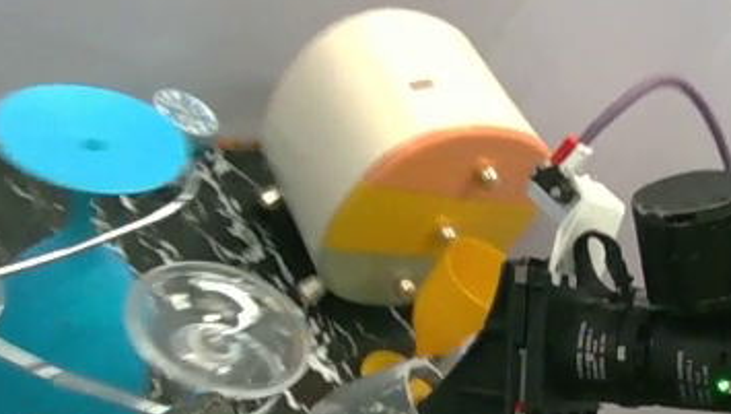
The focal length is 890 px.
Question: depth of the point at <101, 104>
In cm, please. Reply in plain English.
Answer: The range from the camera to the point at <101, 104> is 41.3 cm.

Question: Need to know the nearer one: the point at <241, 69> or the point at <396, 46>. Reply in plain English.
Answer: In this photo, of the point at <241, 69> and the point at <396, 46>, the one closer to the camera is the point at <396, 46>.

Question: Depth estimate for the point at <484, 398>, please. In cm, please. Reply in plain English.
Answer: In this image, the depth of the point at <484, 398> is roughly 48.9 cm.

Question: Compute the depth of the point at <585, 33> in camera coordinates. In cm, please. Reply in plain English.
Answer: The estimated depth of the point at <585, 33> from the camera is 98.8 cm.

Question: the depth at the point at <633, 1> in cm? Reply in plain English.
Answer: The distance between the lens and the point at <633, 1> is 93.8 cm.

